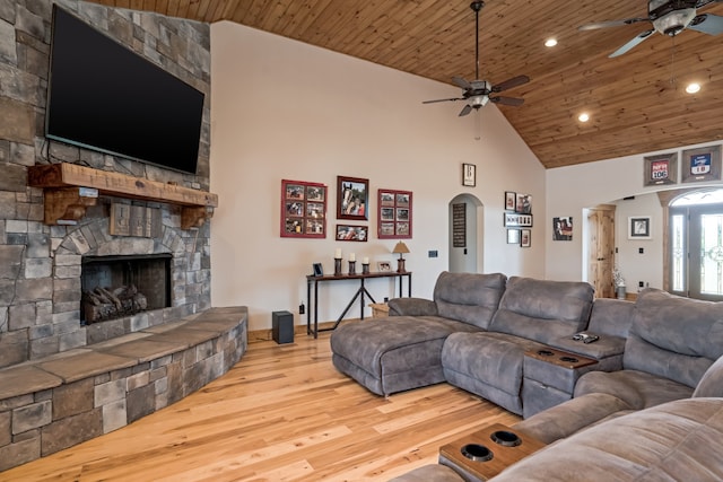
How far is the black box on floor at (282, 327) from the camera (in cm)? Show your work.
Endpoints: (282, 310), (282, 344)
Real size ≈ 40.3 cm
Size in the image = 344 − 310 = 34 px
Focal length ≈ 390 px
Depth = focal length × real size / size in the image = 390 × 40.3 / 34 = 462.3 cm
